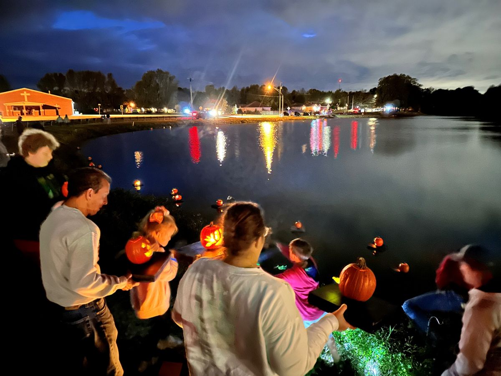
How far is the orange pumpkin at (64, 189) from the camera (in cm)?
466.0
